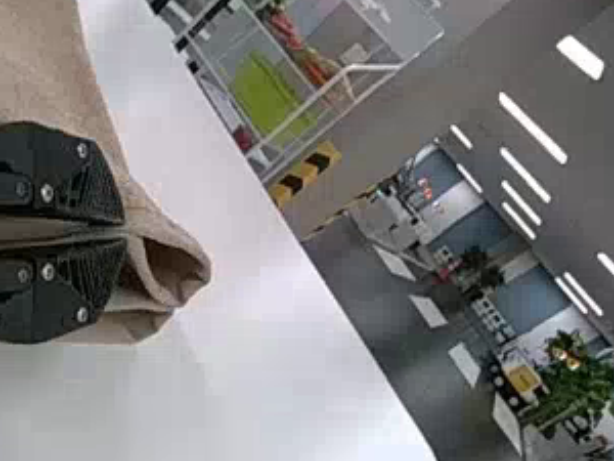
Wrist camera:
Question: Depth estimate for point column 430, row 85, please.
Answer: 2.37 metres.

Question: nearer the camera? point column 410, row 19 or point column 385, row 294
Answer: point column 410, row 19

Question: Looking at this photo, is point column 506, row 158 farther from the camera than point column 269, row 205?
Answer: yes

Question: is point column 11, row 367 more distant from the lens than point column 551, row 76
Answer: no

